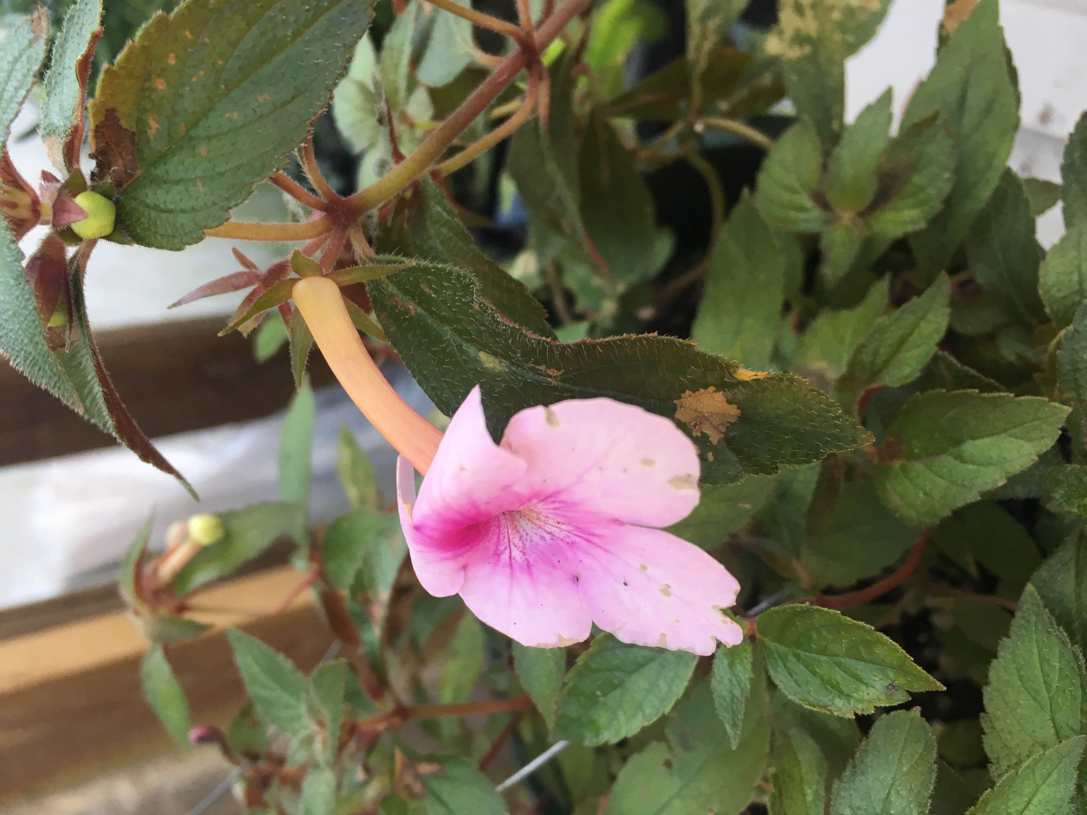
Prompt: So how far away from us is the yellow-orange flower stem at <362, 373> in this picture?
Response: 11.0 cm.

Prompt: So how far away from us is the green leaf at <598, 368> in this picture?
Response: 11.1 cm.

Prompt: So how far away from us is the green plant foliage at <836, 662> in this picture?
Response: 12.1 cm.

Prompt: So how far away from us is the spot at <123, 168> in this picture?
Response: 10.8 cm.

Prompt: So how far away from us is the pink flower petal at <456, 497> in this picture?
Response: 9.1 cm.

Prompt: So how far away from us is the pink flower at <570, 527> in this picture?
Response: 10.3 cm.

